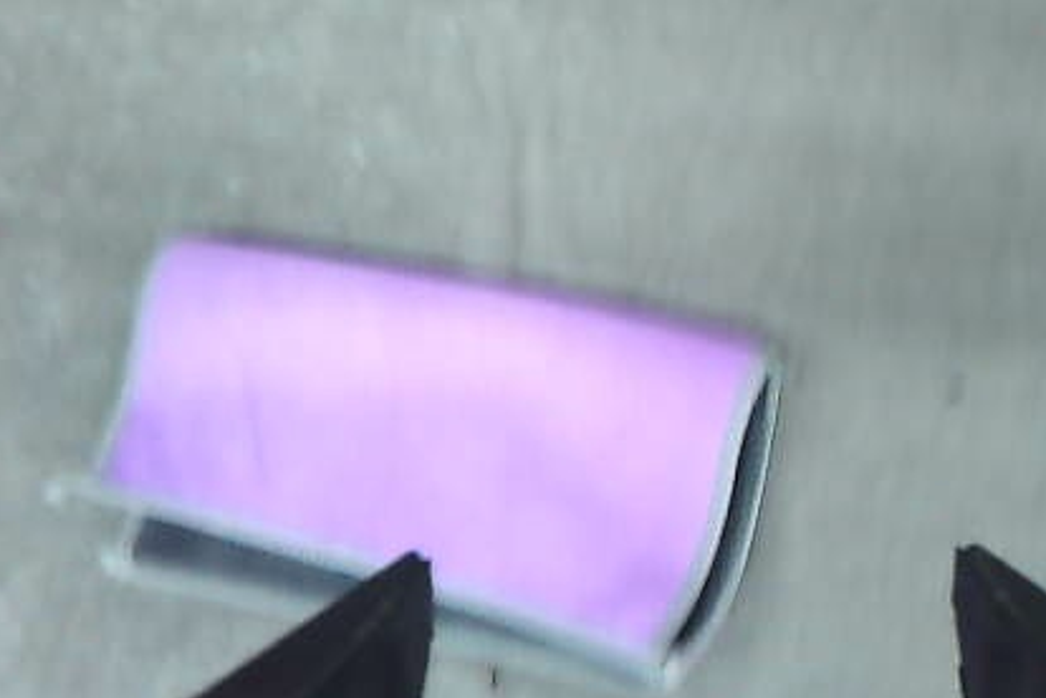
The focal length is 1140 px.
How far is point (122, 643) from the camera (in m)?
0.42
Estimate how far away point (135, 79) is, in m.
0.47
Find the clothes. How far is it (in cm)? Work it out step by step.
Position in the image: (453, 446)
Edge pixels: (122, 384), (756, 524)
Apparent size = sqrt((756 - 122)**2 + (524 - 384)**2) = 649 px
Physical size ~ 23.8 cm
Depth = focal length * physical size / apparent size = 1140 * 23.8 / 649 = 41.8 cm
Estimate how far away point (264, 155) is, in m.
0.45
